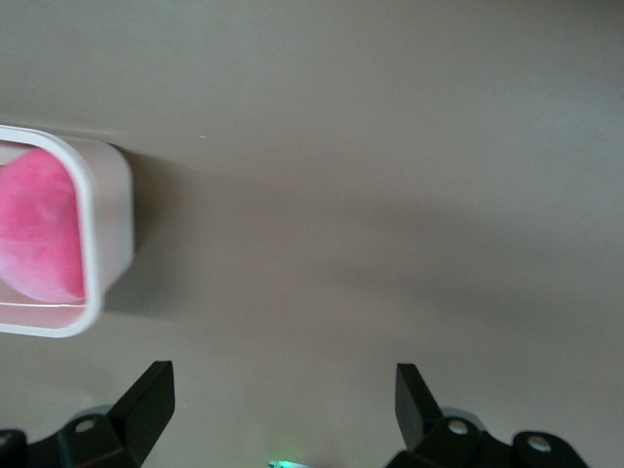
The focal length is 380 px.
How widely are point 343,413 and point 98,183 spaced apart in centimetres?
51.2

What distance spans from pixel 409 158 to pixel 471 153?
0.082m

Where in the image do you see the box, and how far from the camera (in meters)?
[98,234], 0.423 meters

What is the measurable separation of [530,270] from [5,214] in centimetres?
68.8

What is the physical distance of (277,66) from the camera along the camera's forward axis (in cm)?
46.8

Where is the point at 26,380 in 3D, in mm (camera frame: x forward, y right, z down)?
(633, -487, 246)

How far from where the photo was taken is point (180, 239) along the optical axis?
545mm

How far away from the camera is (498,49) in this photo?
45.3 cm

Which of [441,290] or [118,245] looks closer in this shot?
[118,245]

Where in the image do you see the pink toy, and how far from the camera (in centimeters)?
[40, 224], 44.0 centimeters

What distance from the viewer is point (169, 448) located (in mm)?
673

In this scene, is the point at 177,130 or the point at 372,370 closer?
the point at 177,130

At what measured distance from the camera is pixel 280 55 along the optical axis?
463 mm

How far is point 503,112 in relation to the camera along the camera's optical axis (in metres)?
0.477

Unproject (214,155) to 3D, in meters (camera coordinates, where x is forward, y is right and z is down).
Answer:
(0.505, -0.133, -0.107)

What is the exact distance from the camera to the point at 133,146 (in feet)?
1.654

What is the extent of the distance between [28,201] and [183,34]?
0.886ft

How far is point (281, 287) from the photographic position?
56.4 centimetres

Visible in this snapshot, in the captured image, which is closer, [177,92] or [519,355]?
[177,92]
